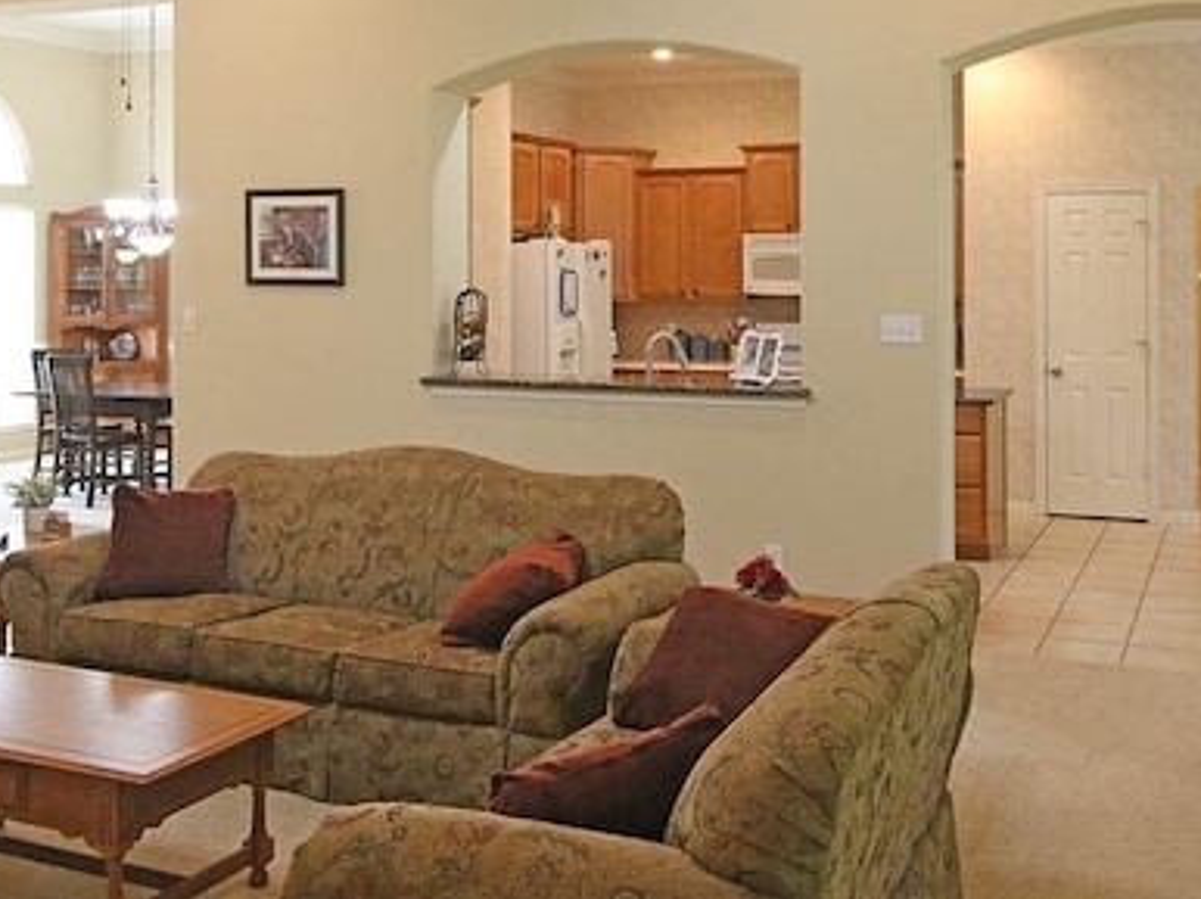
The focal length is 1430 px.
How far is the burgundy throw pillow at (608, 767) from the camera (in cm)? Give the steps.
Edges: (488, 795), (727, 723)
Physical size ≈ 41.8 cm
Size in pixels = √((727 - 488)² + (795 - 723)²) = 250 px
Distance from the camera = focal length · physical size / size in pixels = 1430 · 41.8 / 250 = 239.1 cm
